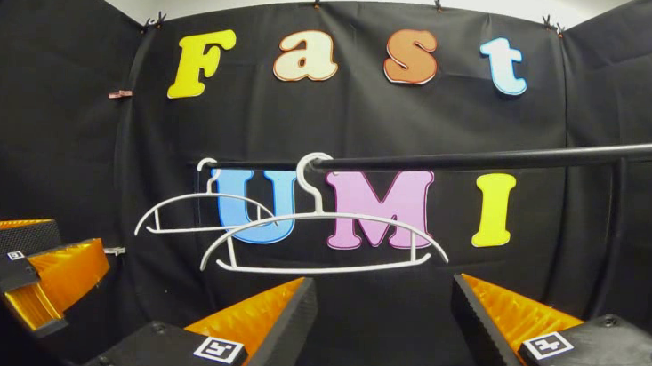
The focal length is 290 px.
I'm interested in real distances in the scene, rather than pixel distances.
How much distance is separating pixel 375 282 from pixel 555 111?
41.21 inches

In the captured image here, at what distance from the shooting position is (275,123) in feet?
3.068

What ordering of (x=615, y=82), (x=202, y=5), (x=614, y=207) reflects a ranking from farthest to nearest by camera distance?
(x=202, y=5) > (x=615, y=82) > (x=614, y=207)

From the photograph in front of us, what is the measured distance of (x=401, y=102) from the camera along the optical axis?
912mm

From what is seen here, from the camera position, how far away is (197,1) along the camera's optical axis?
1.151 metres

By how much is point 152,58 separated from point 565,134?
5.888 ft

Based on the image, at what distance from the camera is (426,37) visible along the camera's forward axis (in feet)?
2.974

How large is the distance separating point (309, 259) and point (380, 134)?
52.5 cm

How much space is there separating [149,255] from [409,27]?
4.786 feet

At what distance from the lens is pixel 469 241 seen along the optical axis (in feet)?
2.932

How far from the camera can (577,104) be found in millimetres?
799

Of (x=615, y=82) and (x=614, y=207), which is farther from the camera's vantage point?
(x=615, y=82)

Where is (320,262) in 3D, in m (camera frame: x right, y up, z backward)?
(-0.025, -0.296, -0.905)

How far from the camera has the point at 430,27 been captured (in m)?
0.910

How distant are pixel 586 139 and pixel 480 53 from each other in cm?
59.9

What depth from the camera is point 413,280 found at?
2.933 feet

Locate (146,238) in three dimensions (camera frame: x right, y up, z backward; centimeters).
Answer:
(-73.3, -27.0, -96.1)

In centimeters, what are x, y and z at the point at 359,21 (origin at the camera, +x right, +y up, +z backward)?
(10.5, 70.3, -93.2)

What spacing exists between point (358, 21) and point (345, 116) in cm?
45.5

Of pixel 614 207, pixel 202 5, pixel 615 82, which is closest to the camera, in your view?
pixel 614 207

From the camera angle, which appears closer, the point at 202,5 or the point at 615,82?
the point at 615,82

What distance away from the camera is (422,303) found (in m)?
0.895

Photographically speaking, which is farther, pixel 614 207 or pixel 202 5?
pixel 202 5
